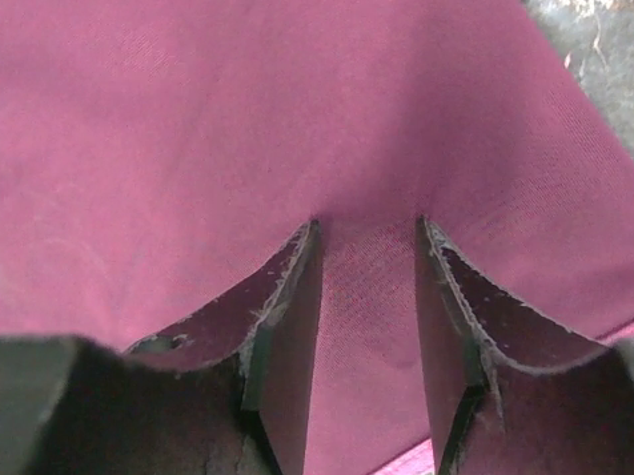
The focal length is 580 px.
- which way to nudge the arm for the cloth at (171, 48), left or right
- left
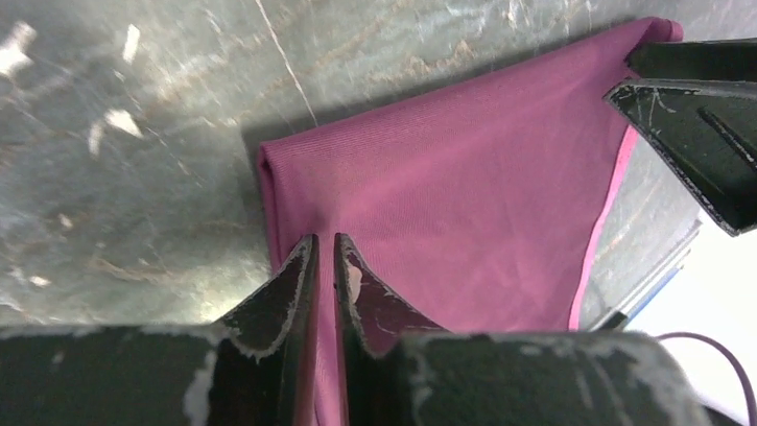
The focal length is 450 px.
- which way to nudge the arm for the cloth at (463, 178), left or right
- right
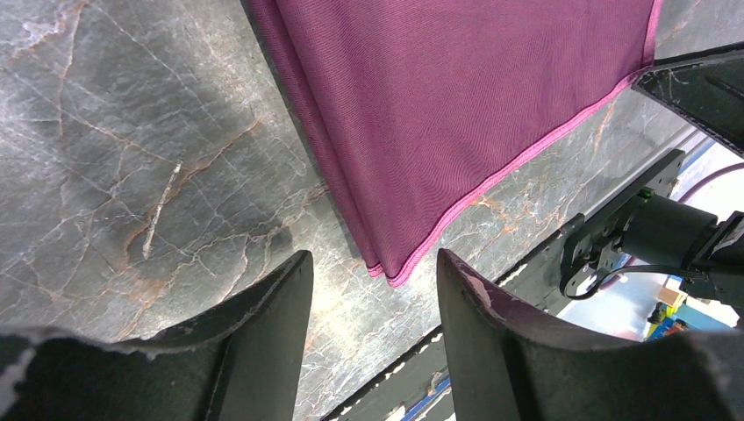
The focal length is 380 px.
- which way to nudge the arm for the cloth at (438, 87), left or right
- right
